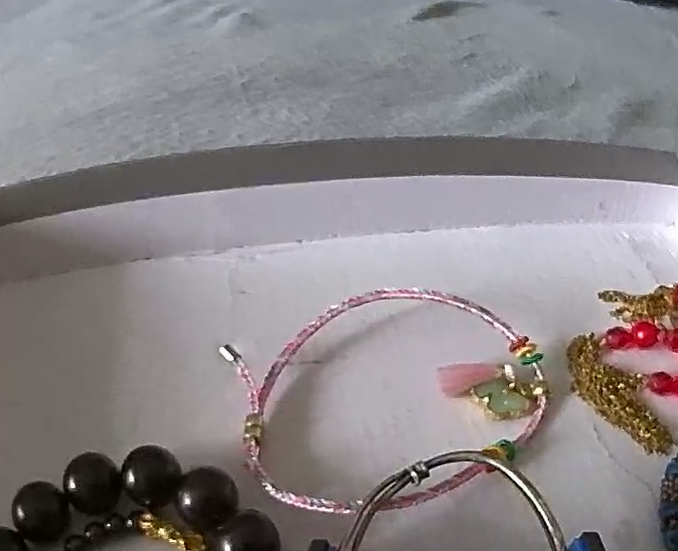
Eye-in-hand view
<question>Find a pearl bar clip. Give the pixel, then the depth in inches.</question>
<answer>Can't see any pearl bar clip.</answer>
